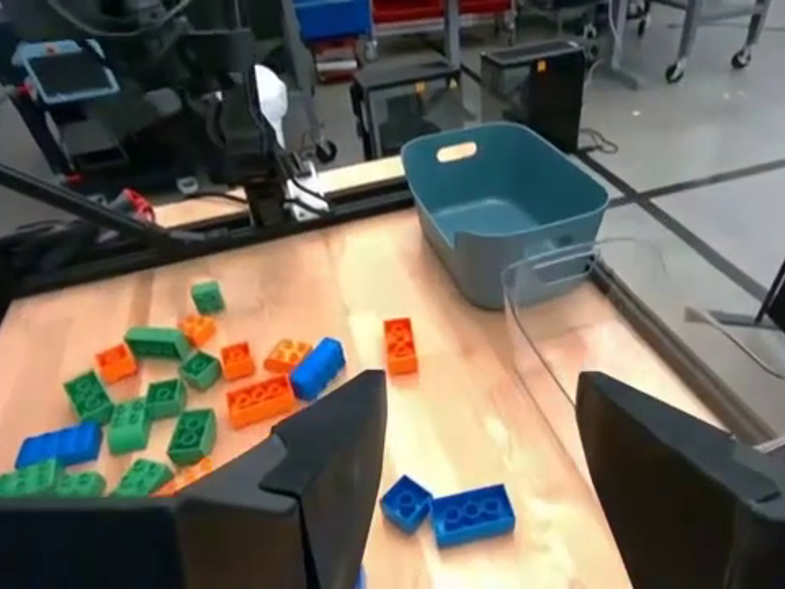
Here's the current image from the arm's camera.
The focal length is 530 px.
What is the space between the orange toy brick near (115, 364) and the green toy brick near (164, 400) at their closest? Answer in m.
0.054 m.
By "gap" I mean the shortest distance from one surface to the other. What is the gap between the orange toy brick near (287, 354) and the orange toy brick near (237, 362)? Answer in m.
0.009 m.
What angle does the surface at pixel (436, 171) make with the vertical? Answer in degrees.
8°.
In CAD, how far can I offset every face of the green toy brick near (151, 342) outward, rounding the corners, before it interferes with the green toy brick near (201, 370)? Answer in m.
0.020 m.
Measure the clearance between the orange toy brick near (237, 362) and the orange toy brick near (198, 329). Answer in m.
0.042 m.
